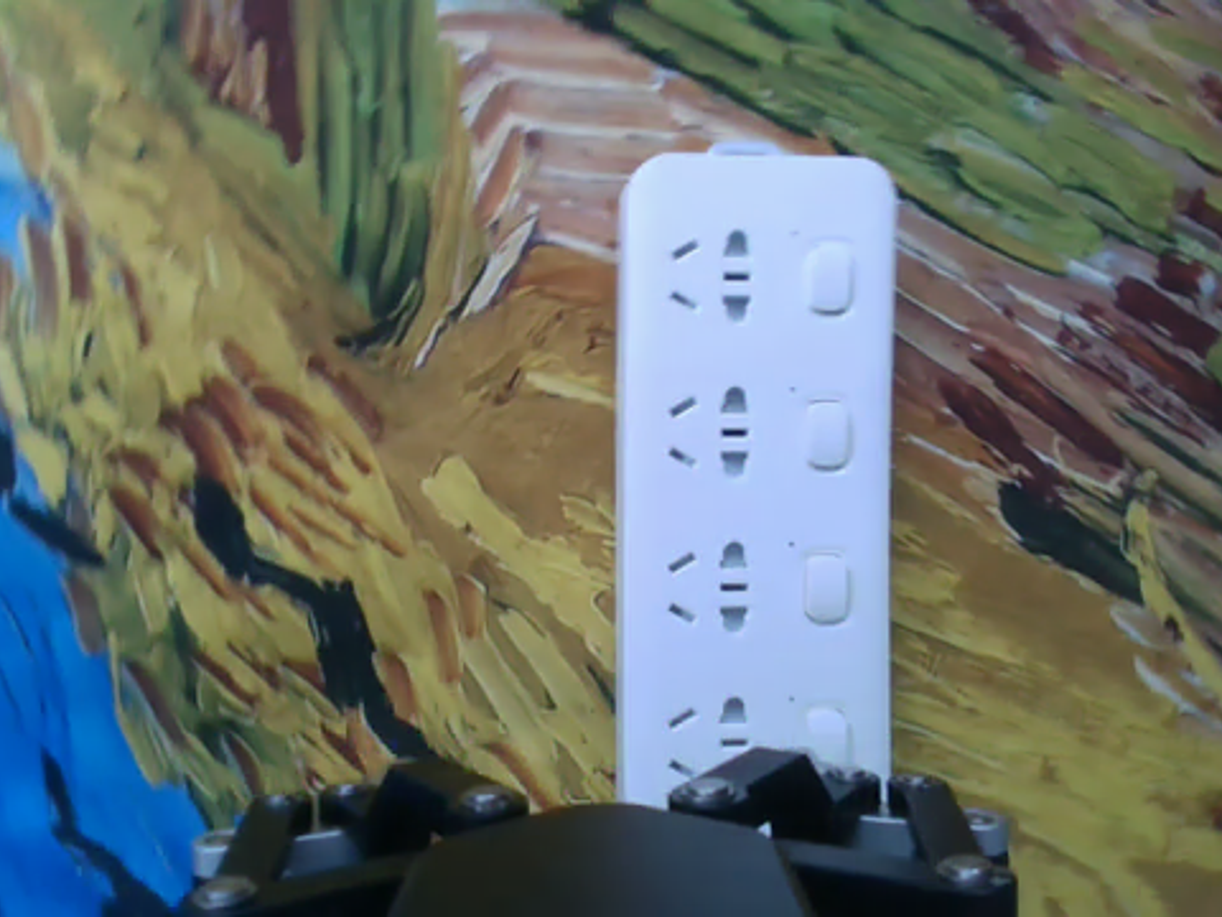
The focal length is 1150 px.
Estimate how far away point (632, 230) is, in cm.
30.4
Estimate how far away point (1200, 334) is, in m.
0.347
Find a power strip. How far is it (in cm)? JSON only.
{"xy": [754, 304], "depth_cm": 30.6}
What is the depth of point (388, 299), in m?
0.325
